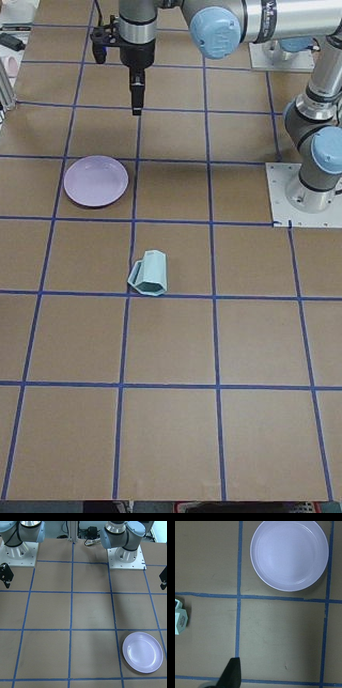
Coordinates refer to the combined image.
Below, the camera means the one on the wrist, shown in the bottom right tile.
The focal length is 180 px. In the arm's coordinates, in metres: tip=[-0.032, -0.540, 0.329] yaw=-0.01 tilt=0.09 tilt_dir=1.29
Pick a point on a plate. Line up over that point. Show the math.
Plate: pixel (289, 551)
Going straight down, the gripper lands at: (283, 612)
Offset right in the image ≈ 0.018 m
Offset up in the image ≈ 0.167 m
Image right, in the arm's axes = (cos(yaw), sin(yaw)) = (cos(-0.01), sin(-0.01)) = (1.000, -0.010)
Image up, in the arm's axes = (-sin(yaw), cos(yaw)) = (0.010, 1.000)
Move = offset right · image right + offset up · image up = 0.018 · (1.000, -0.010) + 0.167 · (0.010, 1.000) = (0.020, 0.167) m
Target = tip + move = (-0.032, -0.540) + (0.020, 0.167) = (-0.012, -0.373) m
Distance to move = √(0.020² + 0.167²) = 0.168 m
Lined up before moving (within 0.02 m)? 0.168 ≥ 0.02, so no
